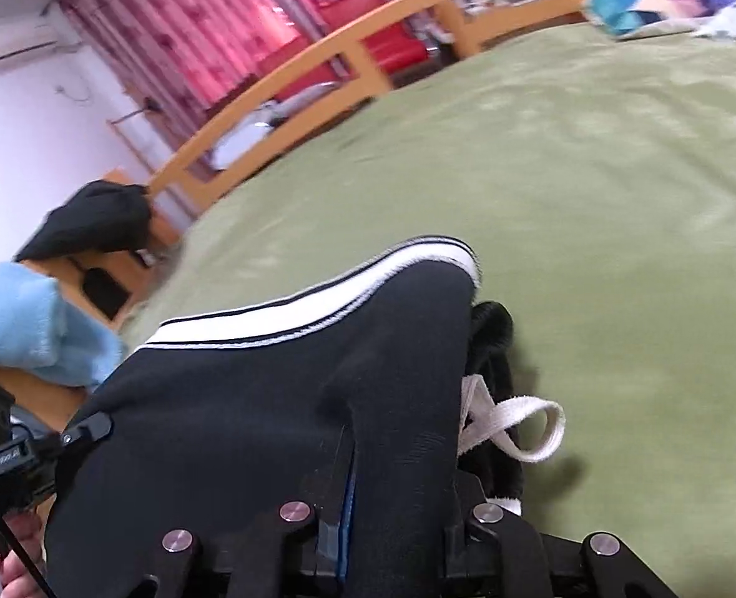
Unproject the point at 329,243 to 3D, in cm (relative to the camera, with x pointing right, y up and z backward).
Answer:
(-5.5, 7.9, -54.8)

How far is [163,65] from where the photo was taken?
1959 millimetres

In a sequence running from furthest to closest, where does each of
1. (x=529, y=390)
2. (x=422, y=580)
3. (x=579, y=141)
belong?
(x=579, y=141)
(x=529, y=390)
(x=422, y=580)

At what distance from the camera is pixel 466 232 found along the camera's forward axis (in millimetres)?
388

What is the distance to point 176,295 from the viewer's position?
2.848 ft

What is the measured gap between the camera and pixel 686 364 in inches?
6.71

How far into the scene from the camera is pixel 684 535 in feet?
0.37

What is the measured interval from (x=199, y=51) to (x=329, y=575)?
272.3 cm

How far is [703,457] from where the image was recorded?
131 mm

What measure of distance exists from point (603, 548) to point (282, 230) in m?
0.71

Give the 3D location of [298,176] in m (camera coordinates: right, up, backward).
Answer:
(-0.172, 0.302, -0.903)

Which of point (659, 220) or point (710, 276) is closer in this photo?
point (710, 276)

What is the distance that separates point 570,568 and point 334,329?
6.43 inches

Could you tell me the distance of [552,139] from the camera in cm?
43.2

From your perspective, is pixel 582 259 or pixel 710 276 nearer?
pixel 710 276

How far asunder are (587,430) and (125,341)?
1084 mm

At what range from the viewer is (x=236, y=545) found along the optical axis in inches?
2.55

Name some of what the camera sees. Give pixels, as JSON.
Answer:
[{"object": "white drawstring", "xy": [515, 421]}]
